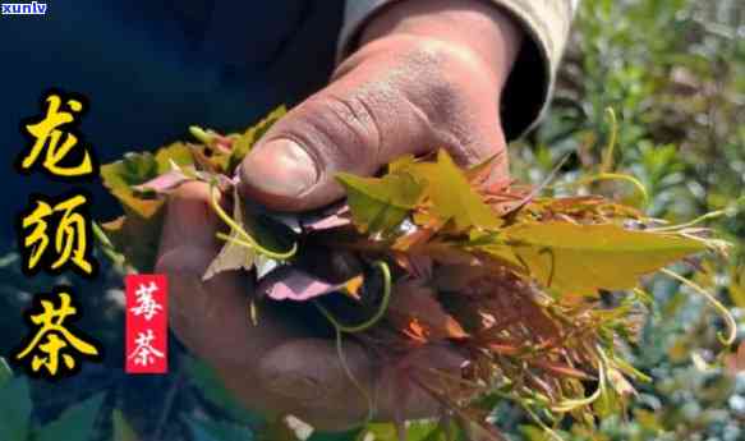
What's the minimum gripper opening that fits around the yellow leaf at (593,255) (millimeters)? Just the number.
18

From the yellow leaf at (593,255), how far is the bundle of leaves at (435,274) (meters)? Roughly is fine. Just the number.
0.05

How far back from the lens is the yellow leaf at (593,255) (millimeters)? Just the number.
520

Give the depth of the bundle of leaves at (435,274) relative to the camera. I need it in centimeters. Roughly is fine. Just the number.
55

